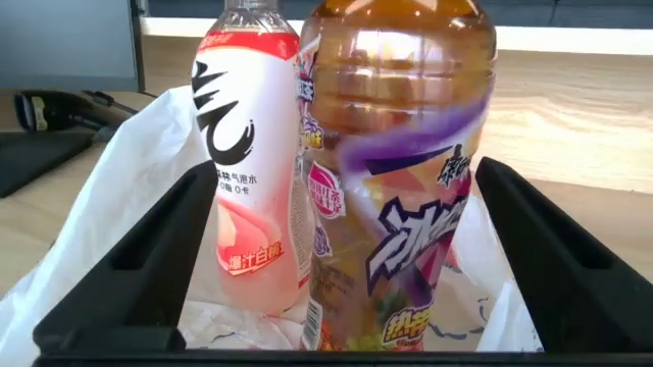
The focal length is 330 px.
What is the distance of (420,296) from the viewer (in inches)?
4.69

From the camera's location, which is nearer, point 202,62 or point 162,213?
point 162,213

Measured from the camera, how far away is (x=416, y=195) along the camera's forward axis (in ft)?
0.296

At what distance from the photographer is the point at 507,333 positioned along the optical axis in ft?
0.548

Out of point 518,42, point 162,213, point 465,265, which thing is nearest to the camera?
point 162,213

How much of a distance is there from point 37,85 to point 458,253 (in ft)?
1.523

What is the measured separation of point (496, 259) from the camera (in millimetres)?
198

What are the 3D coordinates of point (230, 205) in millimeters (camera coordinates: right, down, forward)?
(-53, 13, 186)

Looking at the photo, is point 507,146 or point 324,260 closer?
point 324,260

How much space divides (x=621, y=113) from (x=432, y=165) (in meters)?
0.425

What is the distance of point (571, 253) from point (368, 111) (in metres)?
0.062

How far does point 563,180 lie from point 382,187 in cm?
43.5

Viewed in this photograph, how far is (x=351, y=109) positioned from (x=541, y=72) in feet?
1.277

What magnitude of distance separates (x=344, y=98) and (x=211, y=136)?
0.100 metres

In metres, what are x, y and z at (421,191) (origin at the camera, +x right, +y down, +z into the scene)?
(0.026, 0.002, 0.090)

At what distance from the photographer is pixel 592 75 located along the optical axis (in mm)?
366

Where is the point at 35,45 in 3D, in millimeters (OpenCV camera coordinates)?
(-316, -149, 362)

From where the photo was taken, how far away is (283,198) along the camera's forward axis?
18.5cm

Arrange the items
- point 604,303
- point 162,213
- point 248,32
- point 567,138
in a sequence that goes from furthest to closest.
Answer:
1. point 567,138
2. point 248,32
3. point 162,213
4. point 604,303

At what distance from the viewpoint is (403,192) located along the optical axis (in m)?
0.090

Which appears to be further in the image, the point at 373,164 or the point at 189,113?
the point at 189,113

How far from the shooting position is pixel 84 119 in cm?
53.8

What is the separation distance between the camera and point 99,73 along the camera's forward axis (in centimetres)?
37.1
